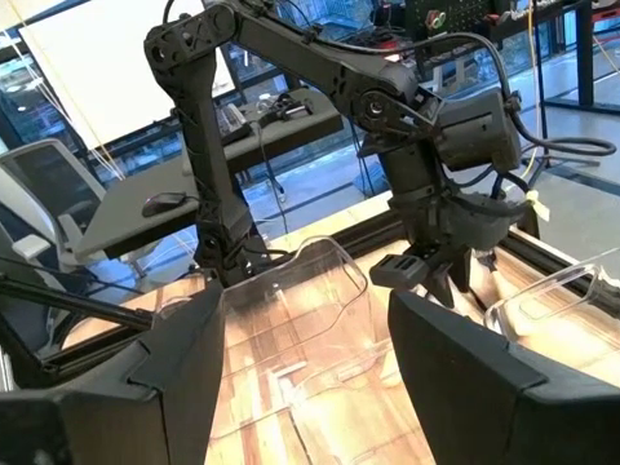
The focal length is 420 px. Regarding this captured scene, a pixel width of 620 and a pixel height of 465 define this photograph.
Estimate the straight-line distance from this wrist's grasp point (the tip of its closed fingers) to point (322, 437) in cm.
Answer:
36.6

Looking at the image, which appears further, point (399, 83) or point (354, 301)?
point (354, 301)

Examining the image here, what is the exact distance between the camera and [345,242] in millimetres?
728

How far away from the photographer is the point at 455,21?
2.073m

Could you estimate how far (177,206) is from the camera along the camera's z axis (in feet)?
3.314

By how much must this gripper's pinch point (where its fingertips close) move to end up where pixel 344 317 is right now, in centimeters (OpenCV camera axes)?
(4.3, 9.6, 46.1)

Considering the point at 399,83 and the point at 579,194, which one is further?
the point at 579,194

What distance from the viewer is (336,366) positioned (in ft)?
1.636

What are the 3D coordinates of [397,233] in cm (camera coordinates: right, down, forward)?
(14.2, 0.1, 70.2)

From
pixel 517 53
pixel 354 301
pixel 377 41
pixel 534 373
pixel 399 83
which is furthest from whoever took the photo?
pixel 517 53

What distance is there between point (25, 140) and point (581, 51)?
4057 millimetres

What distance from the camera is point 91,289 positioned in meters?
2.430

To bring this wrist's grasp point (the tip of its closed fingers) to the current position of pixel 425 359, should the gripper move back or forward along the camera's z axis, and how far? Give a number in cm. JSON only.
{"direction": "back", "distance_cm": 2.2}

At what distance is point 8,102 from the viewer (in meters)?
2.973

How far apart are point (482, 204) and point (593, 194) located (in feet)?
6.842

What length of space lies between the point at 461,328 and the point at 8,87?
381.0 centimetres

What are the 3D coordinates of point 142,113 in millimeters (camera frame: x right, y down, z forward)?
(-1200, -859, 2911)

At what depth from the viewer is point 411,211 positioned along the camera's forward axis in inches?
18.20

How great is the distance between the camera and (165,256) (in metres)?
2.849

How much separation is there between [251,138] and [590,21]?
9.305 feet

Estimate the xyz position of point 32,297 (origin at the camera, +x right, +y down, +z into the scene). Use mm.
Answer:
(-399, 94, 571)

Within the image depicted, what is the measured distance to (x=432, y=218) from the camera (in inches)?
17.76

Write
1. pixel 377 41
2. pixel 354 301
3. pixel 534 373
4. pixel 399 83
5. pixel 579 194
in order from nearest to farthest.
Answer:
pixel 534 373 < pixel 399 83 < pixel 354 301 < pixel 579 194 < pixel 377 41

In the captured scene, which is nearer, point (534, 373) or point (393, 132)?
point (534, 373)

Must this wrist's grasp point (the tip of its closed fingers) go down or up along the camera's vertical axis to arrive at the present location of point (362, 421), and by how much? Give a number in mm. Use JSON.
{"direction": "down", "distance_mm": 173}

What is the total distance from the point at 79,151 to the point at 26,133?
1.833 feet

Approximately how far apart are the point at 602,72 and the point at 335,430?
3934 millimetres
